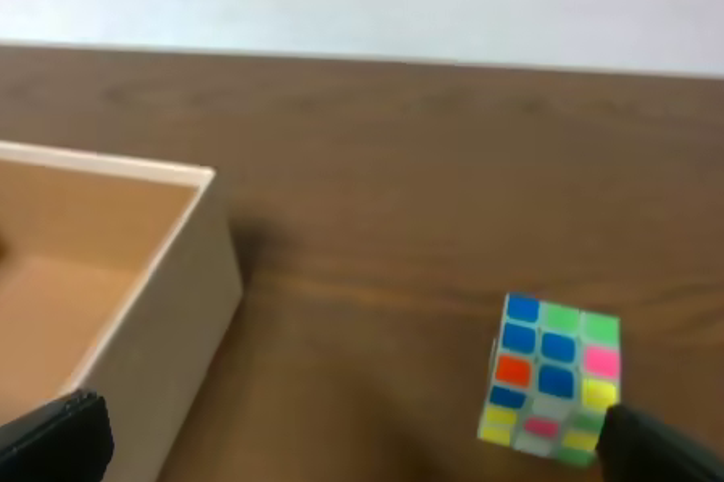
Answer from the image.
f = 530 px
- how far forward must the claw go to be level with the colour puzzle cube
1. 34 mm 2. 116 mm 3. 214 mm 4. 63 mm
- 2. 116 mm
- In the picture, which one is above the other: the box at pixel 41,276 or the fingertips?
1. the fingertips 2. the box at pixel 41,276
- 2. the box at pixel 41,276
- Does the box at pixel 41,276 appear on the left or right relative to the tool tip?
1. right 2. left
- 2. left
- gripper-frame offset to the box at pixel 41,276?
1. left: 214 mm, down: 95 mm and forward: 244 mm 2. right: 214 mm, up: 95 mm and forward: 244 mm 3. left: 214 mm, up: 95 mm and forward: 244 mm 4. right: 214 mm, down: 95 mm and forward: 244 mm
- 1. left: 214 mm, down: 95 mm and forward: 244 mm
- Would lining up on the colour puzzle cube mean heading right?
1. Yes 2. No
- 1. Yes
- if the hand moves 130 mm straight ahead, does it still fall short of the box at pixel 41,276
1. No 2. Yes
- 2. Yes
